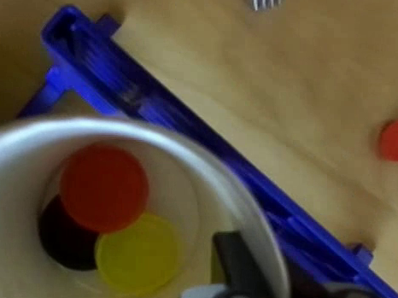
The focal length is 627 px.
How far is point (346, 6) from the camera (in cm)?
46.4
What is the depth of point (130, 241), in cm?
22.1
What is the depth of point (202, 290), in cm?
14.2
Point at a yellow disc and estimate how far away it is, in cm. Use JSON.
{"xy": [138, 254], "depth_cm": 22.2}
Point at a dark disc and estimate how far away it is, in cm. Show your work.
Location: (62, 237)
Edge pixels: (41, 213), (96, 266)
Size in the image = sqrt((96 - 41)^2 + (266 - 213)^2) = 76 px
Actual size: about 2.8 cm
Depth = focal length * actual size / size in the image = 627 * 2.8 / 76 = 23.1 cm
